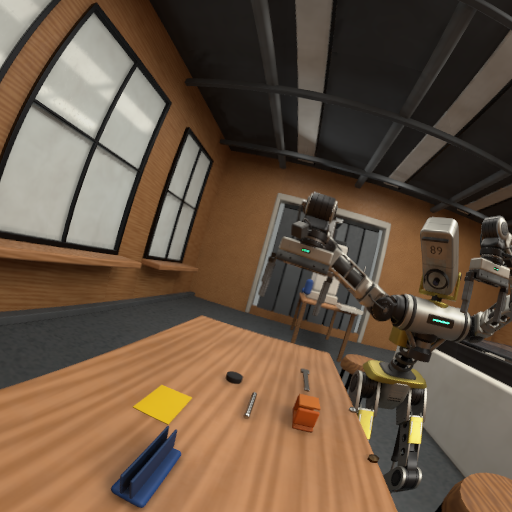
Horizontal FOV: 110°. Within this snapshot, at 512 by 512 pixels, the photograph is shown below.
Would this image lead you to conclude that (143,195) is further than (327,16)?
Yes

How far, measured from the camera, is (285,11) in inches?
74.50

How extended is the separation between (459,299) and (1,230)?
26.168ft

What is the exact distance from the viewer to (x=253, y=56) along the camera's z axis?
2.744 meters

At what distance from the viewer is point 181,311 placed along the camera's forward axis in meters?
4.191

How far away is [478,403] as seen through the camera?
1.219m

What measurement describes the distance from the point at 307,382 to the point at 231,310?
4.878 meters

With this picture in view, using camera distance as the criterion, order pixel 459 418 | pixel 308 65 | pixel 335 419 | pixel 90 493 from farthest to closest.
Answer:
pixel 308 65 > pixel 459 418 > pixel 335 419 > pixel 90 493

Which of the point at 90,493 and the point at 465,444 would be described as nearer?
the point at 90,493

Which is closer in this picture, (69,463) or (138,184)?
(69,463)

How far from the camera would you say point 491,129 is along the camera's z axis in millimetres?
2269

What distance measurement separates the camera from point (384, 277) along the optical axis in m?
5.445

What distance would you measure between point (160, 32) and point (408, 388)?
403.2cm

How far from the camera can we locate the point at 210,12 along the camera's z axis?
205.6 centimetres

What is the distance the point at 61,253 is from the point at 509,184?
635.1 centimetres

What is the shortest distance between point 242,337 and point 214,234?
16.510 ft

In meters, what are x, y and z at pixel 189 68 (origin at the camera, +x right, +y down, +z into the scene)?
(-0.994, -2.802, 3.211)

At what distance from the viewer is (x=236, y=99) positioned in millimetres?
3880

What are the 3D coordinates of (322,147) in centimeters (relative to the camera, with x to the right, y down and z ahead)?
(129.1, -210.6, 477.1)

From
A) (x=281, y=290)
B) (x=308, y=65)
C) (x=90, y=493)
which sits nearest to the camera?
(x=90, y=493)

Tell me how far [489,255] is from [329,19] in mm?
2700

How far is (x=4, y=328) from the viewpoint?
1402mm

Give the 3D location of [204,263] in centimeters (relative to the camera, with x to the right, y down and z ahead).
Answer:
(-118.2, 17.2, 603.5)
